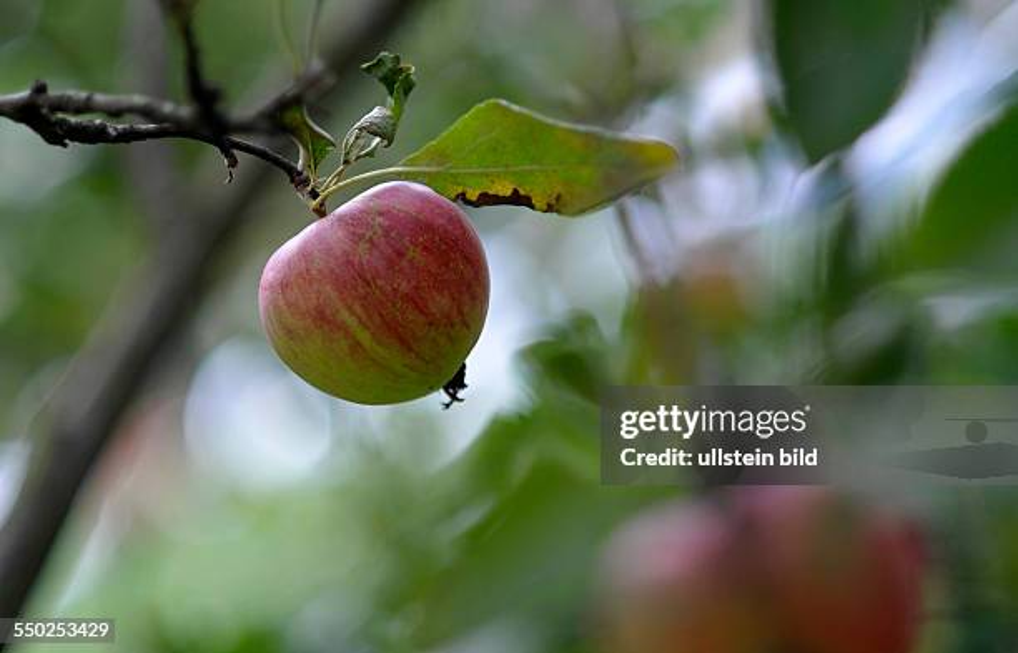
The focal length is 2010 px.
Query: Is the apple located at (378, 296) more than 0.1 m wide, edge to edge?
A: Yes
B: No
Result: B
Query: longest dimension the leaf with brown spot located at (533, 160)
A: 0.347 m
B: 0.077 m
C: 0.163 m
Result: B
